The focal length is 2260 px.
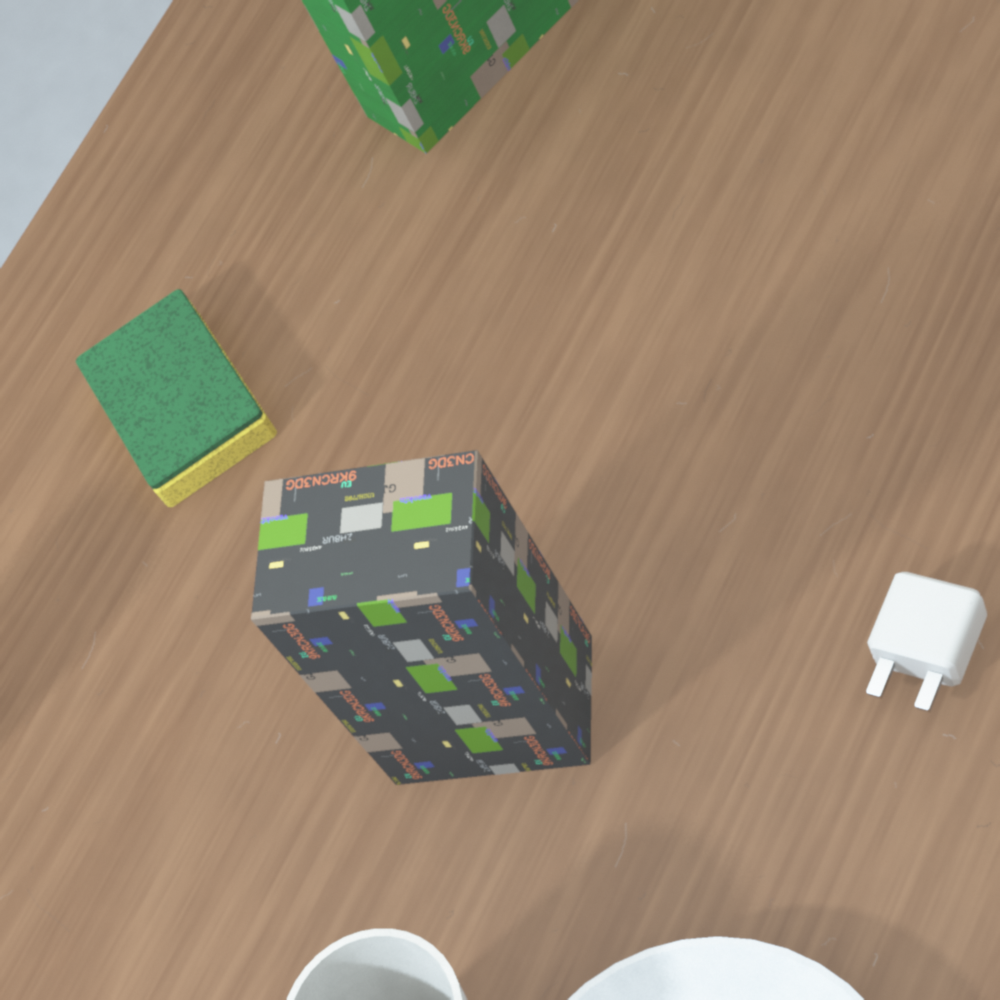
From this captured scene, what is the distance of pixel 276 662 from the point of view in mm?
1091

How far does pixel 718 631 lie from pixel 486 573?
16.8 cm

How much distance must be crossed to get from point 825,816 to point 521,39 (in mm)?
490

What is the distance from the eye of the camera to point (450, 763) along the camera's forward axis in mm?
1012

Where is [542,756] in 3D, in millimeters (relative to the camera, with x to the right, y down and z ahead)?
(19, 114, 1003)

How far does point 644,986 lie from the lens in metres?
0.929

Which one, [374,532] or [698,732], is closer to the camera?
[374,532]

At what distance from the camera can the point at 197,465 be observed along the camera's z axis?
1.146 m

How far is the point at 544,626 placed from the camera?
3.171 feet

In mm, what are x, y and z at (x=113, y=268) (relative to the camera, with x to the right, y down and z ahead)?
(-216, -129, 1260)

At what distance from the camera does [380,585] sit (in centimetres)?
88.8

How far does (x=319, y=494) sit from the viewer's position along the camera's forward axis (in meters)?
0.920

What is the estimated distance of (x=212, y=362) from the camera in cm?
116.8

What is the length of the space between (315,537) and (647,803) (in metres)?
0.200

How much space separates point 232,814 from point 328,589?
0.670 ft

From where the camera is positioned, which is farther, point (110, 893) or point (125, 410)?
point (125, 410)

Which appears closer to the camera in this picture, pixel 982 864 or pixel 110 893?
pixel 982 864
